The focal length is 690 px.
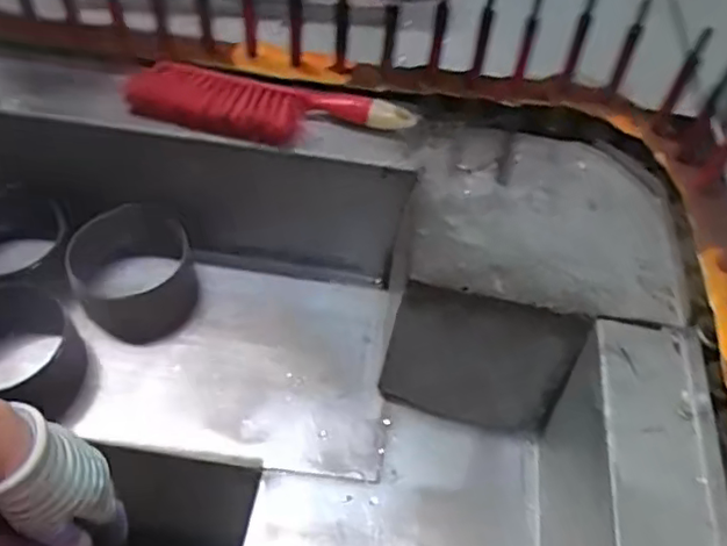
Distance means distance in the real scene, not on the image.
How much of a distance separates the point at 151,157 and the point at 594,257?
500mm

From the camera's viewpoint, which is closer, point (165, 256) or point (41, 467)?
point (41, 467)

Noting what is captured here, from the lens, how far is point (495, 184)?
0.72 meters

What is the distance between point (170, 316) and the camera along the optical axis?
80.9 cm

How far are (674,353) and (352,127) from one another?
40.2cm

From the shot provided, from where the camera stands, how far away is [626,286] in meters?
0.67

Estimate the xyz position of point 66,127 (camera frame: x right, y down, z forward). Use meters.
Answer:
(-0.335, -0.165, 0.781)

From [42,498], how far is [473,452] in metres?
0.42

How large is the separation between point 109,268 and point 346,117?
1.213 ft

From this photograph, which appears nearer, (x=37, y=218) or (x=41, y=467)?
(x=41, y=467)

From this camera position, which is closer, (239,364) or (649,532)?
(649,532)

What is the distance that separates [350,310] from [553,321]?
11.02 inches

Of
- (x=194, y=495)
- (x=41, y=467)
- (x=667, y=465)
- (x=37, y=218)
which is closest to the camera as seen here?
(x=41, y=467)

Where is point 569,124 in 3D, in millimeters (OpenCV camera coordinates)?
(229, -164, 768)

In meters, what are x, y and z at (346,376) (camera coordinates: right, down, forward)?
(-0.019, 0.118, 0.787)

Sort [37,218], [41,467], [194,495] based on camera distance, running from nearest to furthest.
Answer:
1. [41,467]
2. [194,495]
3. [37,218]

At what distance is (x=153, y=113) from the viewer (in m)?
0.77

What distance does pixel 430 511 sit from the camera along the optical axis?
2.308ft

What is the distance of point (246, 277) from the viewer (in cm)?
89.1

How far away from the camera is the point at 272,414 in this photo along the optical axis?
76.0 cm

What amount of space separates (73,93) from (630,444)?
0.68 meters

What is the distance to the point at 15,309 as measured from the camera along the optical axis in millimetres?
772

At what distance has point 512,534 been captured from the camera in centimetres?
68.7
